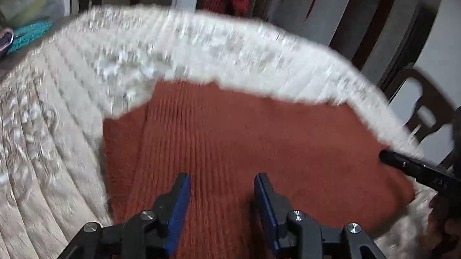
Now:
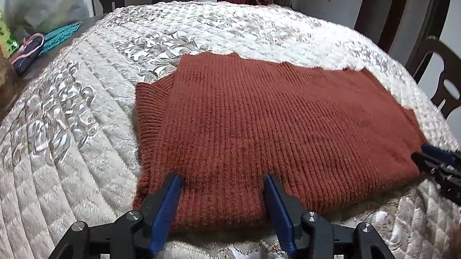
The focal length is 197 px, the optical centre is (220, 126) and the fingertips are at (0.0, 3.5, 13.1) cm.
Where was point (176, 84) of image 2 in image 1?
[151, 117]
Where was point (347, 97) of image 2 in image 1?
[328, 138]
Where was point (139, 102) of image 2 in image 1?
[108, 135]
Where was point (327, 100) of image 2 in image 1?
[309, 143]
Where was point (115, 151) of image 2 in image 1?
[82, 199]
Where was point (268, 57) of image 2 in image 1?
[249, 88]
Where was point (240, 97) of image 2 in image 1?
[219, 139]
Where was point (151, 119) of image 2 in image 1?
[122, 158]
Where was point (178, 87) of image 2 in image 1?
[152, 121]
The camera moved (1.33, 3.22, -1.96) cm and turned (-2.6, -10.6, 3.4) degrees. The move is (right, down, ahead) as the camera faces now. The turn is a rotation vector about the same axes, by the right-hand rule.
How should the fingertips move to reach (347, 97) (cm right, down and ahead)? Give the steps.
Match in image 1: (328, 138)
Lens distortion: too large to triangulate
Depth by eye: about 19.2 cm
Right of the camera: about 14.6 cm
Down from the camera: about -3.3 cm
Offset = (right, down, depth) - fingertips = (14.6, -3.3, 19.2) - (0.0, 3.5, 13.1) = (14.6, -6.8, 6.1) cm
Between the fingers? no
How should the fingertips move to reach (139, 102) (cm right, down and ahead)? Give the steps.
Match in image 1: (108, 135)
Lens distortion: too large to triangulate
Depth by eye: about 16.0 cm
Right of the camera: about -7.1 cm
Down from the camera: about -2.0 cm
Offset = (right, down, depth) - fingertips = (-7.1, -2.0, 16.0) - (0.0, 3.5, 13.1) = (-7.1, -5.5, 2.9) cm
Between the fingers? no
